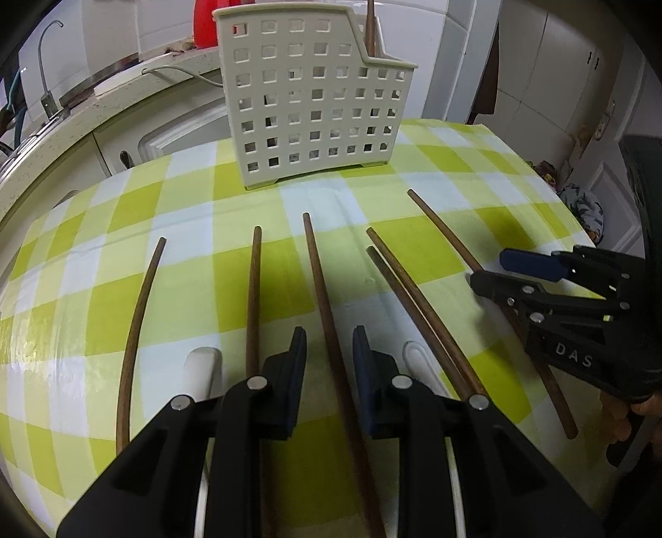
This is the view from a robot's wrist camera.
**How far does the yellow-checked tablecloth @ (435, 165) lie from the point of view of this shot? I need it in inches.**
9.6 in

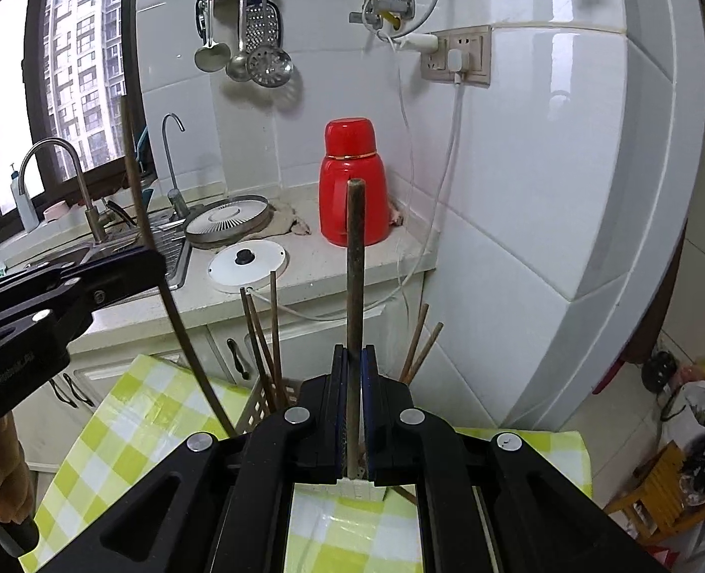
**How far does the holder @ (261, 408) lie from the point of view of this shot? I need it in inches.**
11.4 in

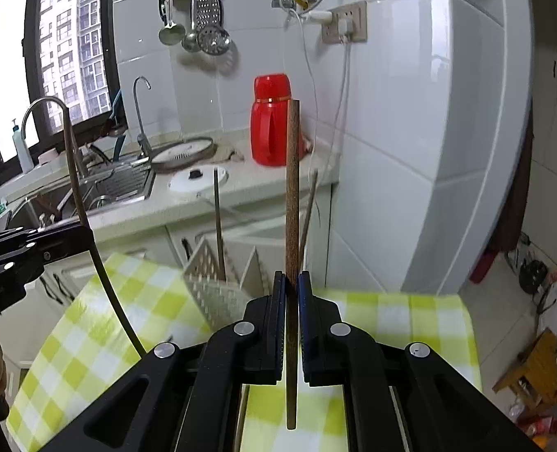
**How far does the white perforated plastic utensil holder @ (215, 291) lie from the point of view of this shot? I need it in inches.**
11.6 in

